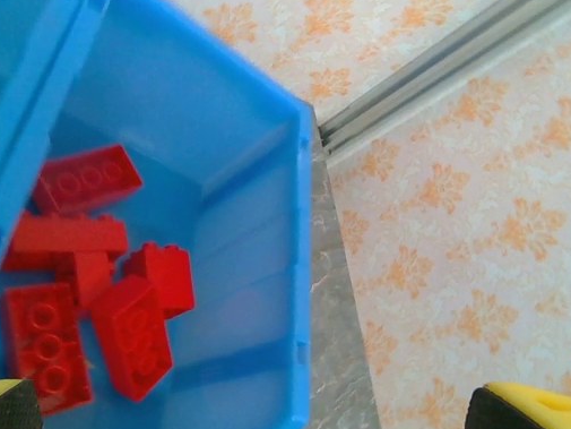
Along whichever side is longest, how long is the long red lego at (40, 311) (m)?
0.062 m.

